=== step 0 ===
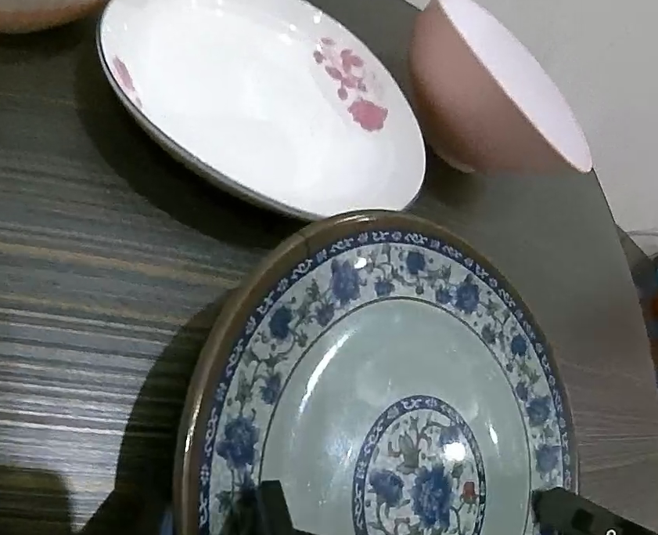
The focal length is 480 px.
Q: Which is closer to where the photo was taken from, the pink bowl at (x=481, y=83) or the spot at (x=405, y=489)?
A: The spot at (x=405, y=489).
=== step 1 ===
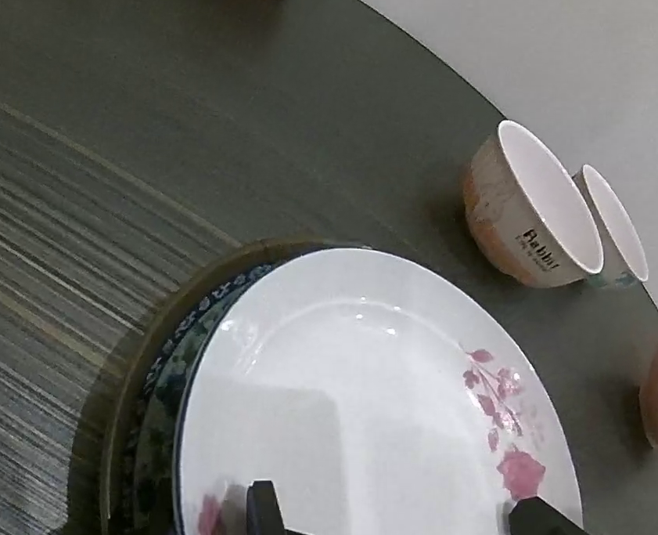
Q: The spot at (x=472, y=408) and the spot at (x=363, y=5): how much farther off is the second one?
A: Approximately 26.6 cm.
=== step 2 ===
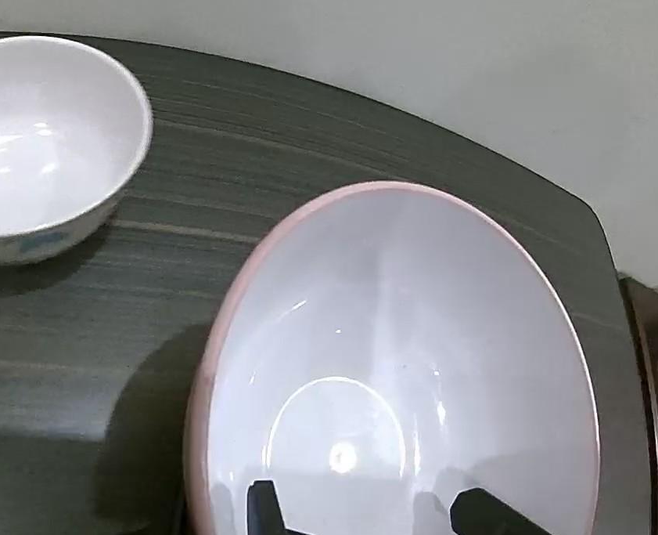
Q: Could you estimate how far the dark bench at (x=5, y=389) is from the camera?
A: Approximately 15.4 cm.
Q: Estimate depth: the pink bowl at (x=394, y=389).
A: Approximately 18.8 cm.
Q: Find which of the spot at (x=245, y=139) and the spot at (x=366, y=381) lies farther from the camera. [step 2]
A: The spot at (x=245, y=139).
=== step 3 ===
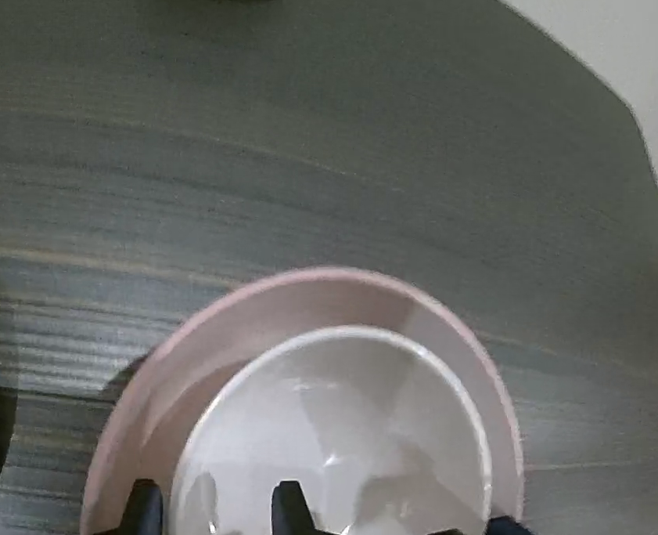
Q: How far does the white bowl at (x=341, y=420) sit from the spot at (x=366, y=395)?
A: Approximately 1.2 cm.
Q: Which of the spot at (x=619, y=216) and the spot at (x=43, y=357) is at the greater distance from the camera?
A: The spot at (x=619, y=216).
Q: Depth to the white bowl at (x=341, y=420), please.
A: Approximately 15.9 cm.
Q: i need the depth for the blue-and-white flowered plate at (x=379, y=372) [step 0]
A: Approximately 16.9 cm.
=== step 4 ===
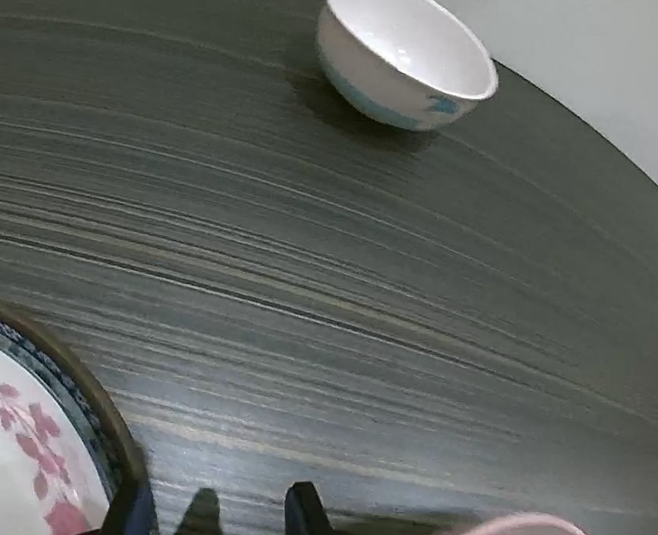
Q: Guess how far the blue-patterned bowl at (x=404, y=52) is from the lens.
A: Approximately 30.7 cm.
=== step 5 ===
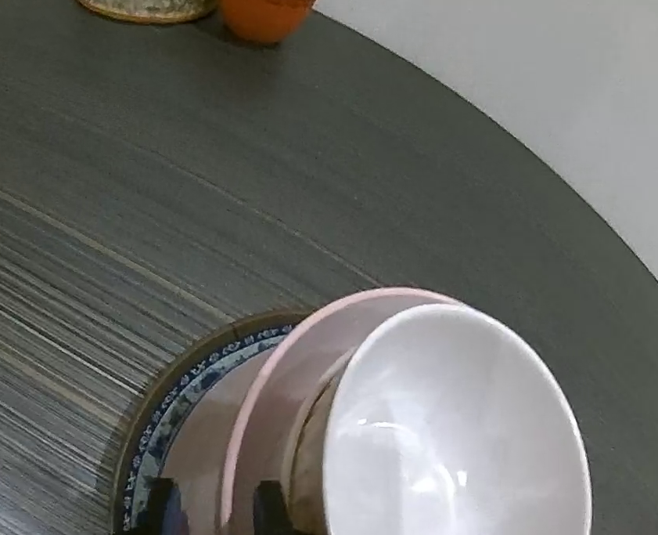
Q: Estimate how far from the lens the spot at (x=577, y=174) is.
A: Approximately 50.6 cm.
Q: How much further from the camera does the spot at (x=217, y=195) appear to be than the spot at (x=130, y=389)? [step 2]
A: Approximately 6.4 cm.
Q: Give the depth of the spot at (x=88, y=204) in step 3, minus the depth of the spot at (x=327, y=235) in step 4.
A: -5.3 cm.
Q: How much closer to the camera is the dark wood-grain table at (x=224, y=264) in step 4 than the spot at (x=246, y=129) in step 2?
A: 6.6 cm.
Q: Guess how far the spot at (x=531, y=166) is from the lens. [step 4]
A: Approximately 35.4 cm.
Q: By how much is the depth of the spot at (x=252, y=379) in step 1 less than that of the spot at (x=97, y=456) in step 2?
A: 3.1 cm.
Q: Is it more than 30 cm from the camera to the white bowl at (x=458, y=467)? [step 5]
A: No.
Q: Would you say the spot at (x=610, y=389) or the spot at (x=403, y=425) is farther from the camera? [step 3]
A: The spot at (x=610, y=389).
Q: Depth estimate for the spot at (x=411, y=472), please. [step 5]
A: Approximately 16.6 cm.
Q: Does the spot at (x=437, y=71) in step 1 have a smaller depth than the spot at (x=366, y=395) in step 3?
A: No.
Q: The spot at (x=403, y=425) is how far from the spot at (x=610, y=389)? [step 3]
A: Approximately 28.0 cm.
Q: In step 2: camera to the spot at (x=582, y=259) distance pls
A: Approximately 44.0 cm.
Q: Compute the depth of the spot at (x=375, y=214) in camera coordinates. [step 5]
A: Approximately 33.3 cm.
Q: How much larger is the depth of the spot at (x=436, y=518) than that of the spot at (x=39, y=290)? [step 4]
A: Approximately 3.1 cm.
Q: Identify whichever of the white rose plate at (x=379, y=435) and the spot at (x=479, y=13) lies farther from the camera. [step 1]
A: The spot at (x=479, y=13).
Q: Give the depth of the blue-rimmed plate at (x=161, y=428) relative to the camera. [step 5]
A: Approximately 17.4 cm.
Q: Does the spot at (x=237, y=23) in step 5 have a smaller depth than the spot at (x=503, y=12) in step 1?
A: Yes.
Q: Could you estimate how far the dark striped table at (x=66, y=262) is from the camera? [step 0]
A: Approximately 14.7 cm.
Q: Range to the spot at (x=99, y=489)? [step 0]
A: Approximately 12.2 cm.
